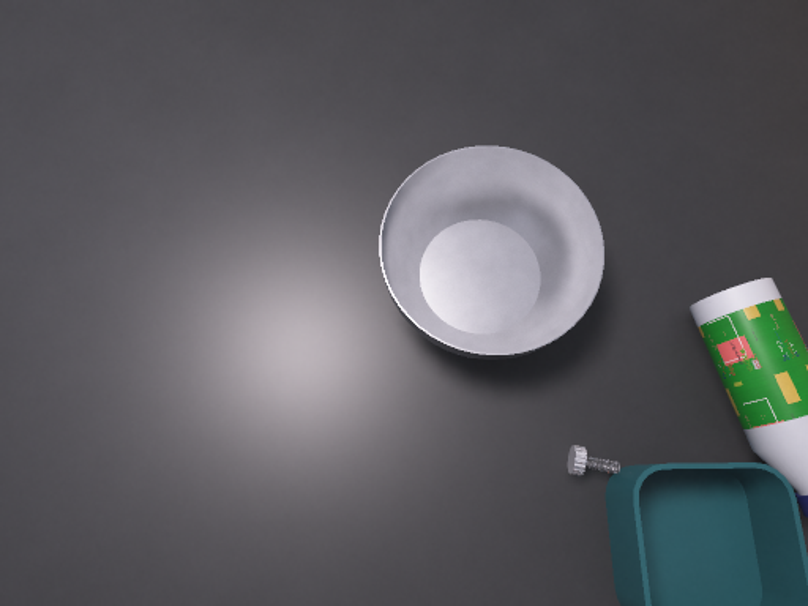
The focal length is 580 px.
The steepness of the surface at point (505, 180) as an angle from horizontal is 67 deg.
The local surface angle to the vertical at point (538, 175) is 8 deg.
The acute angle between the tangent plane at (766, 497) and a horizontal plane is 90 deg.
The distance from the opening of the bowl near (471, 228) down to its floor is 6 cm.
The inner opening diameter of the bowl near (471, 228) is 14 cm.
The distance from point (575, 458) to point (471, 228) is 18 cm.
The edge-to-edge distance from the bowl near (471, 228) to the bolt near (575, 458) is 7 cm.
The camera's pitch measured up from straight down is 17 deg.
